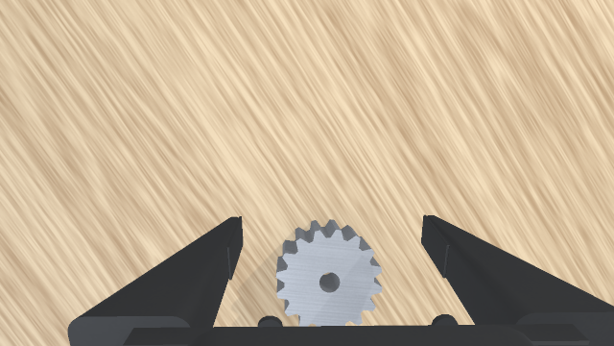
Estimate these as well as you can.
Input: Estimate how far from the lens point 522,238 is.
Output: The camera is 0.186 metres from point 522,238.
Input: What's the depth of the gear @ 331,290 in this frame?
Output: About 0.161 metres from the camera.
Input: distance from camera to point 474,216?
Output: Roughly 0.184 metres.
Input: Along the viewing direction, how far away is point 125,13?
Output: I'd say 0.168 metres.
